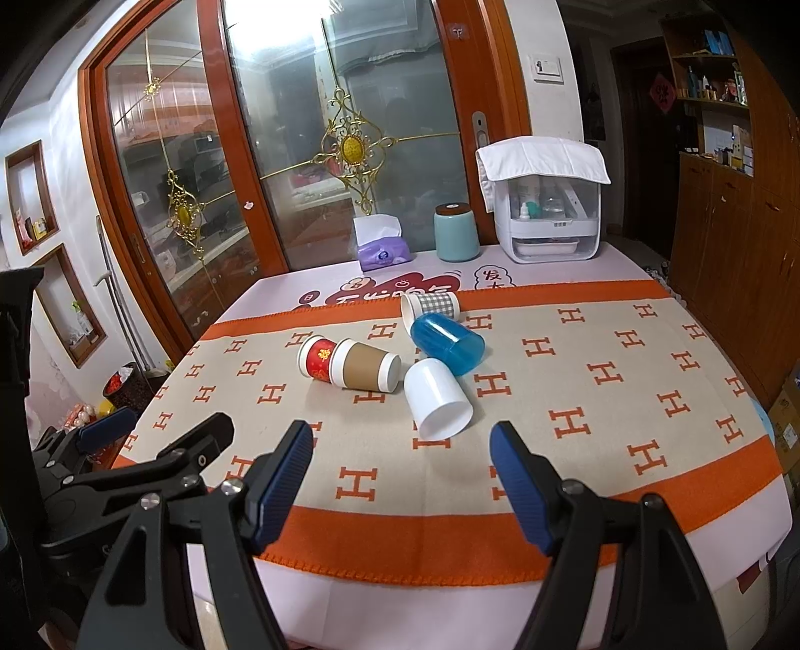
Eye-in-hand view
Would a stick that only spans the distance from the camera to the white cup at column 436, row 399 be long enough to touch the checked paper cup at column 429, row 306 from the camera? no
To bring the red paper cup at column 316, row 358 toward the blue cup at column 448, row 343, should the gripper drag it rightward in the image? yes
Sliding the blue cup at column 448, row 343 away from the red paper cup at column 316, row 358? Push it left or right, as the camera sees it? right
